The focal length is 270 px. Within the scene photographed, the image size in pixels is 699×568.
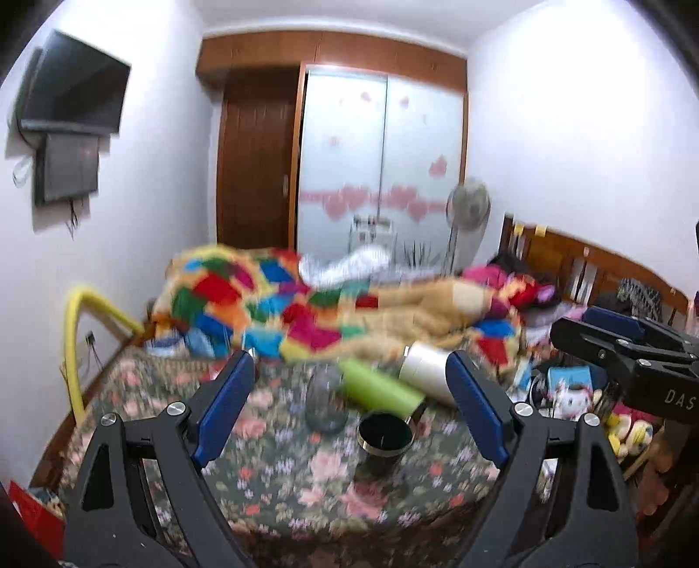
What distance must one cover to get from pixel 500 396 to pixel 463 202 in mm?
1972

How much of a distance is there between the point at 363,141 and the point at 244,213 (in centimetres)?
147.4

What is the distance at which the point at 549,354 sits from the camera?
0.853 meters

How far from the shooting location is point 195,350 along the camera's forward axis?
0.645 m

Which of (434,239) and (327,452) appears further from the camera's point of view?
(434,239)

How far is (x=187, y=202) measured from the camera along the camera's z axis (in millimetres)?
2072

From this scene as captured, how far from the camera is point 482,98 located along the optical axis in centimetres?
173.0

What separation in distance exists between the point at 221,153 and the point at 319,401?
2.890m

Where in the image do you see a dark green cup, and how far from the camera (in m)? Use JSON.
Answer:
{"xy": [385, 441], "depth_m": 0.324}

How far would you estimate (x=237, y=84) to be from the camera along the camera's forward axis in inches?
79.09

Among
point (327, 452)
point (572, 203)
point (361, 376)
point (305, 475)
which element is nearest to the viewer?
point (305, 475)

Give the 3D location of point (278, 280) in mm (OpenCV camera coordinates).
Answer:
(-309, -4, 1111)

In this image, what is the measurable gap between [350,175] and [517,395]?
1996mm

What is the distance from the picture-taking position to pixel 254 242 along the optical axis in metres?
2.808

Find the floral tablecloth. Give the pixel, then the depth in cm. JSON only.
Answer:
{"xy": [280, 476], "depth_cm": 29.2}

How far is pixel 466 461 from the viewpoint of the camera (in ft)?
1.047

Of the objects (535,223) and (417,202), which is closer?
(535,223)

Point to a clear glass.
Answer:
(324, 400)

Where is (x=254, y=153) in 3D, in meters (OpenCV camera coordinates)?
(-1.015, -1.351, 2.482)

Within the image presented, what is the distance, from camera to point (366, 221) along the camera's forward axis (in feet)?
6.892
